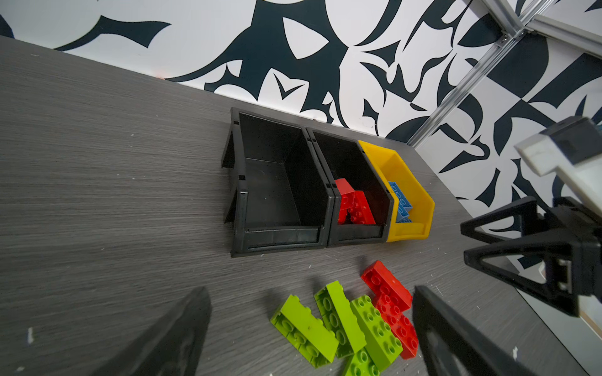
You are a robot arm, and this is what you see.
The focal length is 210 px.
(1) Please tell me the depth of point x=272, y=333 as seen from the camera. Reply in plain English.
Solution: Seen from the camera, point x=272, y=333 lies at a depth of 21.5 centimetres.
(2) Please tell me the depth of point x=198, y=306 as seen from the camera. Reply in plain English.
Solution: Seen from the camera, point x=198, y=306 lies at a depth of 8.3 centimetres.
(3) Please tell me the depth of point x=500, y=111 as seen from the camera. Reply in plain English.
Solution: Seen from the camera, point x=500, y=111 lies at a depth of 67.2 centimetres.
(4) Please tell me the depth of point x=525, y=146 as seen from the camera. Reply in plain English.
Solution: Seen from the camera, point x=525, y=146 lies at a depth of 19.7 centimetres.
